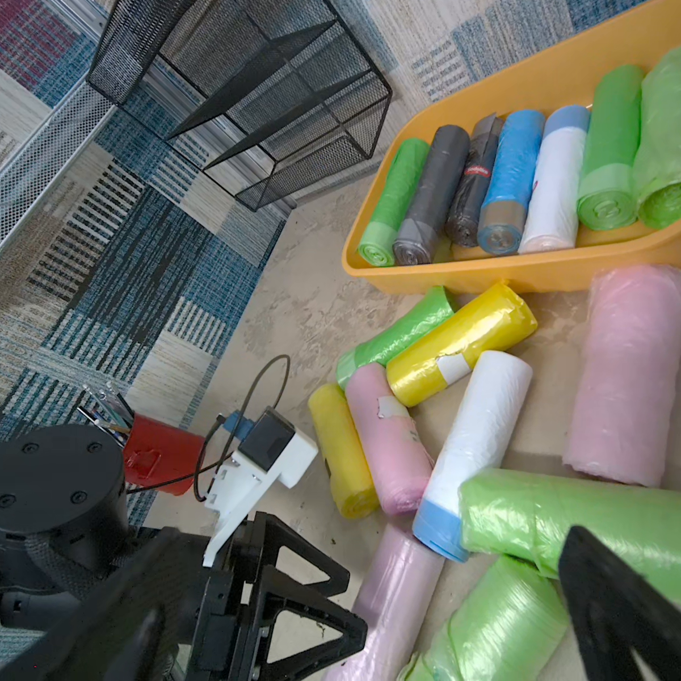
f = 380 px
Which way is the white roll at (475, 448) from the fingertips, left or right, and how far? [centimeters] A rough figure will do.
right by 8
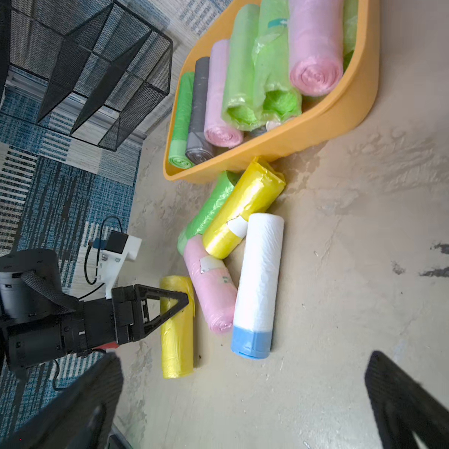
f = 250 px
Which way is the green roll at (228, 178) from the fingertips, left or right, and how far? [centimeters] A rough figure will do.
left by 2
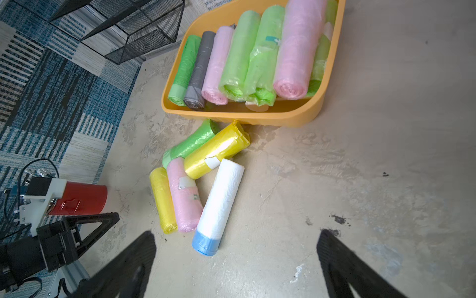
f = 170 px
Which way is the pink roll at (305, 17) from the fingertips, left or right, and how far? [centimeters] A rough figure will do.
right by 9
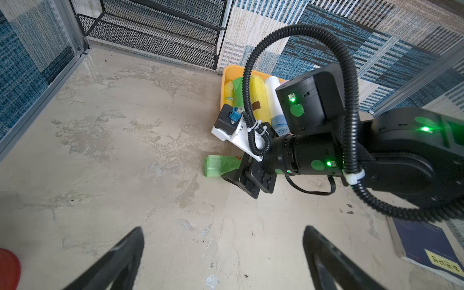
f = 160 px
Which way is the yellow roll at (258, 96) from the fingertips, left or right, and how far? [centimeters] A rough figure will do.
right by 8
